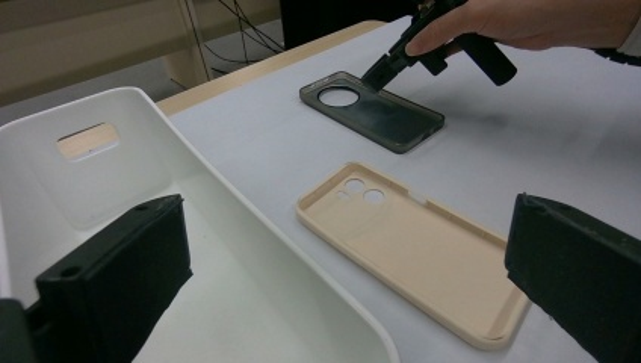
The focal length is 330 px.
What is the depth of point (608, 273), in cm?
6.2
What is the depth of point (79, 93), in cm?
206.9
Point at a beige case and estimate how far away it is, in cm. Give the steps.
Pixel: (433, 254)
Endpoints: (329, 180), (520, 315)
Apparent span = sqrt((520 - 329)^2 + (315 - 180)^2) = 234 px
True span ≈ 16.9 cm
Distance from the camera = focal length * true span / apparent span = 330 * 16.9 / 234 = 23.8 cm
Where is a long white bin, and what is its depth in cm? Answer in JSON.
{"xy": [260, 309], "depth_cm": 21.0}
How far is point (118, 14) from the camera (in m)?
1.354
